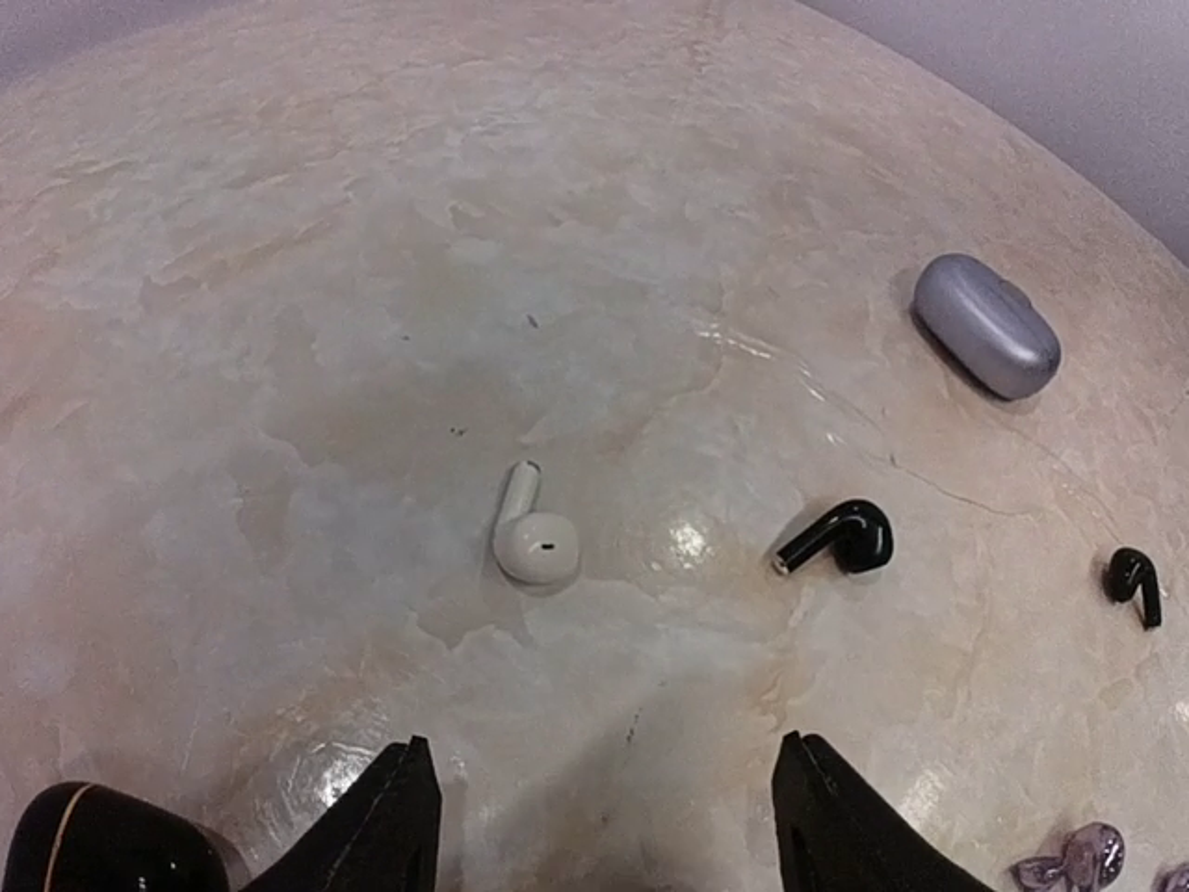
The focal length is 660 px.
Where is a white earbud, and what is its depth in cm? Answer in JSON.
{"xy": [534, 543], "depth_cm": 13.5}
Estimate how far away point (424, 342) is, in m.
0.178
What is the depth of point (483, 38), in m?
0.332
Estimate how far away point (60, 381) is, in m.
0.148
